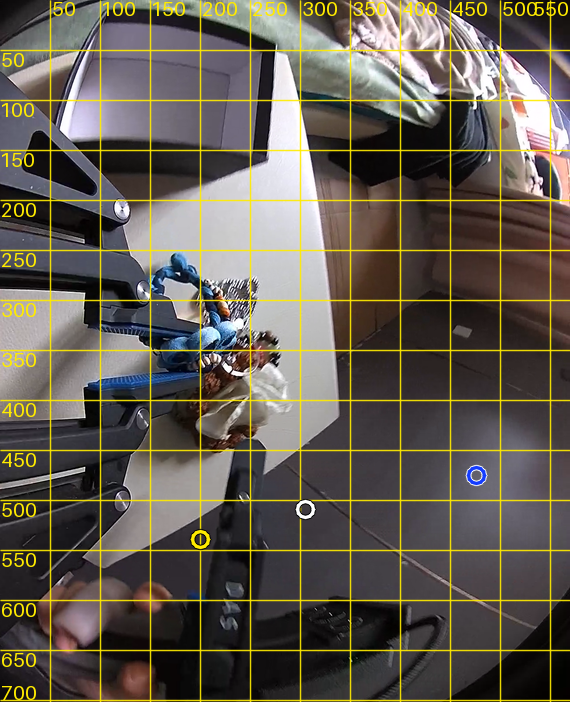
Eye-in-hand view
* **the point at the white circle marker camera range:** 57.1 centimeters
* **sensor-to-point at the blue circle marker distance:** 49.6 centimeters
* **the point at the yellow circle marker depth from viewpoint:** 53.9 centimeters
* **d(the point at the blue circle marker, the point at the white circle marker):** 47.1 centimeters
